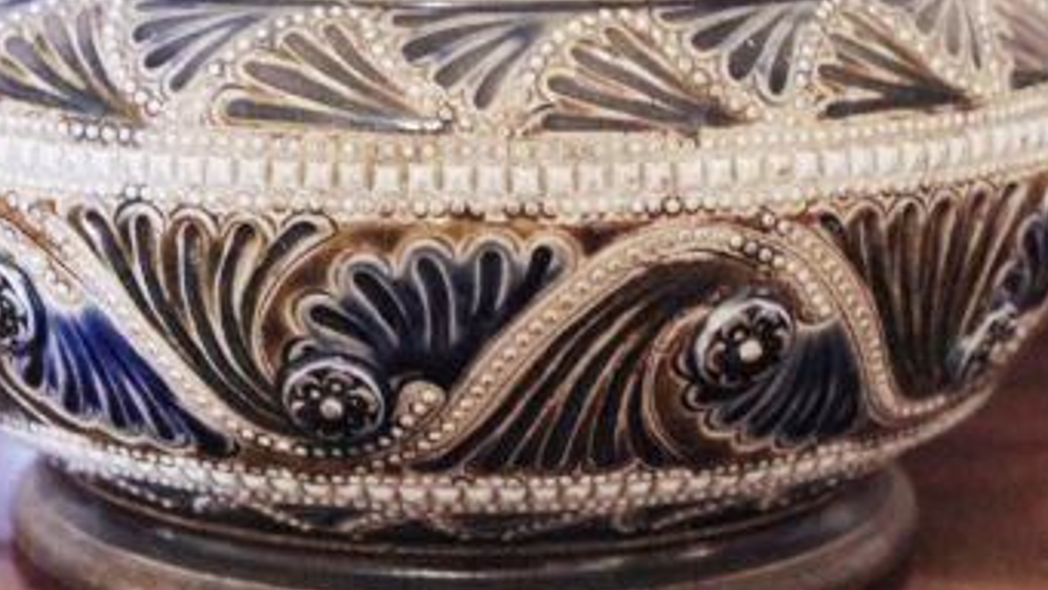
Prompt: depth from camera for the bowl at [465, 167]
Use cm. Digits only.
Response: 65.6

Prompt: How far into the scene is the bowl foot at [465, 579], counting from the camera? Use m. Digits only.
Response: 0.713

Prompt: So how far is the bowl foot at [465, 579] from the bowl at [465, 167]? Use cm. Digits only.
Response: 9.4

